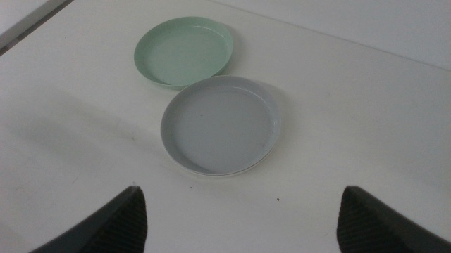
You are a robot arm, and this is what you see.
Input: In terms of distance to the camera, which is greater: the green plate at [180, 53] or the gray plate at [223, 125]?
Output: The green plate.
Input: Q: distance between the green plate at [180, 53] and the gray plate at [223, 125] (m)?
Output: Approximately 0.189 metres.
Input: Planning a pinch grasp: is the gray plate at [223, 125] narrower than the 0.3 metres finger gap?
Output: yes
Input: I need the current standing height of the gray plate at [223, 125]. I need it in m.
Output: It stands 0.016 metres high.
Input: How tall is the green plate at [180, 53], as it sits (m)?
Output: I'd say 0.017 metres.
